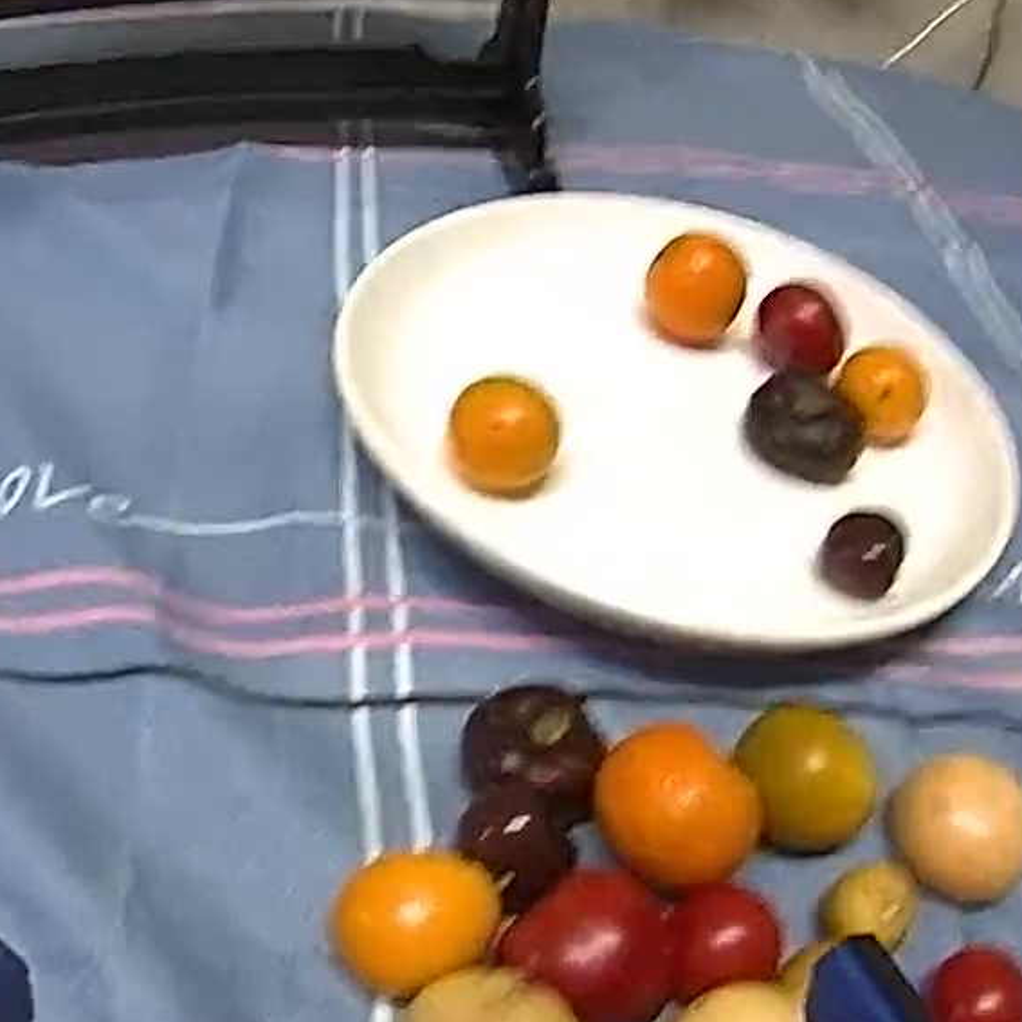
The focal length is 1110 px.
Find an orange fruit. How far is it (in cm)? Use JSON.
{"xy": [680, 812], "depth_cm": 26.5}
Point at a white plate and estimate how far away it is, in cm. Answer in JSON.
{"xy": [660, 529], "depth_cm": 36.7}
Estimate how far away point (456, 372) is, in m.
0.408
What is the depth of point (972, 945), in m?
0.278
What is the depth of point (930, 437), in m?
0.400
